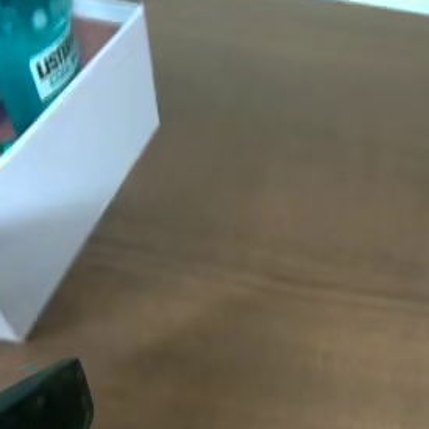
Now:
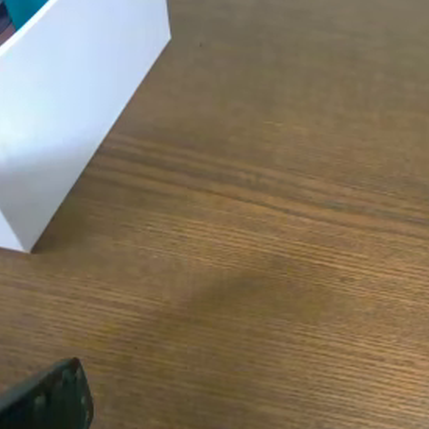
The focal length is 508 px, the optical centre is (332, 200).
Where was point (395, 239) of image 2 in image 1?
[374, 314]
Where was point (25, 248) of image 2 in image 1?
[18, 337]
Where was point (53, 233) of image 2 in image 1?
[45, 321]
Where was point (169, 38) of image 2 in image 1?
[157, 125]
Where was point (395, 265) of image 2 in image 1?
[375, 340]
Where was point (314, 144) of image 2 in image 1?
[295, 223]
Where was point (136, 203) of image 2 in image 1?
[125, 288]
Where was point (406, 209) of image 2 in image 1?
[384, 284]
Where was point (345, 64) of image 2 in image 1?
[324, 144]
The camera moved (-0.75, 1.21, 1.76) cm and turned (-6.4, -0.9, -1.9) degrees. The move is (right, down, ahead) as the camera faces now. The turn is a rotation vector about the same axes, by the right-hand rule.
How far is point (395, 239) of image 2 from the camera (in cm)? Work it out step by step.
Same point in image 1: (374, 314)
Lens distortion: small
Without the rotation = (374, 314) rotated by (6.4, 0.9, 1.9) degrees = (378, 257)
Disparity in y = 257 - 239 = 18 px
Pixels from centre = 257 - 200 = 57 px
Depth = (focal length × move down - pixels from centre × move ahead) / disparity = (508 × 1.21 - 57 × 1.76) / 18 = (614.68 - 100.32) / 18 = 514.36 / 18 = 28.6 cm
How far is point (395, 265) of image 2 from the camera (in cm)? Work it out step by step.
Same point in image 1: (375, 340)
Lens distortion: small
Without the rotation = (375, 340) rotated by (6.4, 0.9, 1.9) degrees = (378, 282)
Disparity in x = 378 - 395 = -17 px
Pixels from centre = 378 - 332 = 46 px
Depth = (focal length × move right - pixels from centre × move ahead) / disparity = (508 × (-0.75) - 46 × 1.76) / (-17) = (-381 - 80.96) / (-17) = -461.96 / (-17) = 27.2 cm
